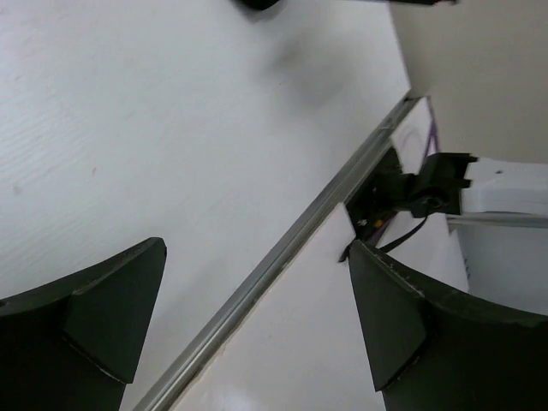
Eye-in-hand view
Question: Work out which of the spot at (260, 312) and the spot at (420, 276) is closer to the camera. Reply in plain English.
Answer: Comparing how far the spot at (260, 312) and the spot at (420, 276) are from the camera, the nearer is the spot at (420, 276).

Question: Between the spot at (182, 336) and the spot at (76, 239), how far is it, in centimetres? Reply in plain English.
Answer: A straight line from the spot at (76, 239) to the spot at (182, 336) would be 13.8 cm long.

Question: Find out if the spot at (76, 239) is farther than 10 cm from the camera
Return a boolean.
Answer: true

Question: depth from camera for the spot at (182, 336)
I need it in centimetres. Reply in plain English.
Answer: Seen from the camera, the spot at (182, 336) lies at a depth of 32.6 cm.

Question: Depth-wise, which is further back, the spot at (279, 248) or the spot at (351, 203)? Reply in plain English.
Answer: Ranking the spot at (279, 248) and the spot at (351, 203) by depth, the farther comes out as the spot at (351, 203).

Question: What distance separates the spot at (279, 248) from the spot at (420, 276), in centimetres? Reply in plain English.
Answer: In the real scene, the spot at (279, 248) and the spot at (420, 276) are separated by 32.5 cm, point to point.

